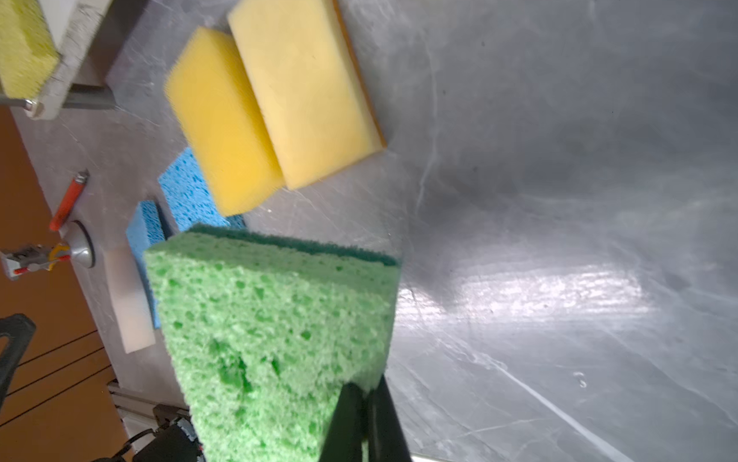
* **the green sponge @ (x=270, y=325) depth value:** 8.0 cm
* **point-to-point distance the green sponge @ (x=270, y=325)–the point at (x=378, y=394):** 3.5 cm
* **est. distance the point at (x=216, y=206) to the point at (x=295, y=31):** 13.7 cm
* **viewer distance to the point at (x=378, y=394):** 8.2 cm
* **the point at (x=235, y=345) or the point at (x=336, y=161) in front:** The point at (x=235, y=345)
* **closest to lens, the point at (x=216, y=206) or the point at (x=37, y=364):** The point at (x=216, y=206)
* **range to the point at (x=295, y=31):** 16.6 cm
